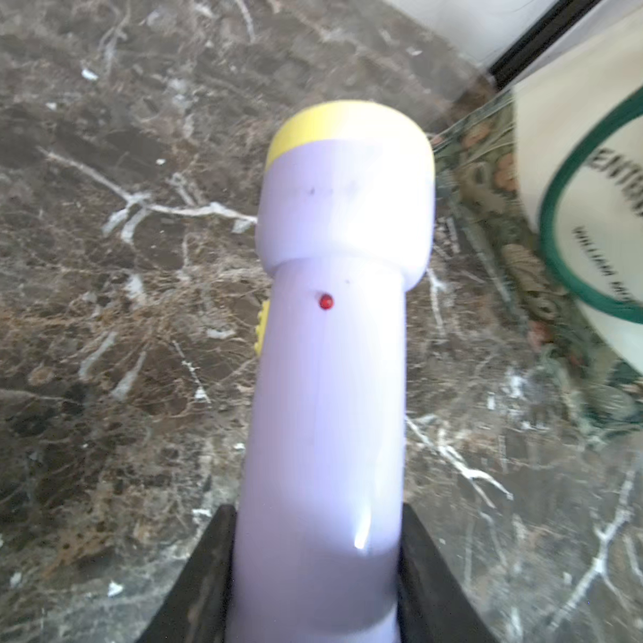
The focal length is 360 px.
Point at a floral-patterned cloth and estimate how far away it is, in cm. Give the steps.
Position in the image: (615, 403)
Edges: (461, 120), (642, 429)
Size in the image = sqrt((642 - 461)**2 + (429 - 120)**2) = 358 px
Actual size ~ 32.7 cm
Distance = focal length * actual size / size in the image = 360 * 32.7 / 358 = 32.9 cm
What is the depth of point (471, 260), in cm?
35.9
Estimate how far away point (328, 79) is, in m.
0.321
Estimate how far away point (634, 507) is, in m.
0.380
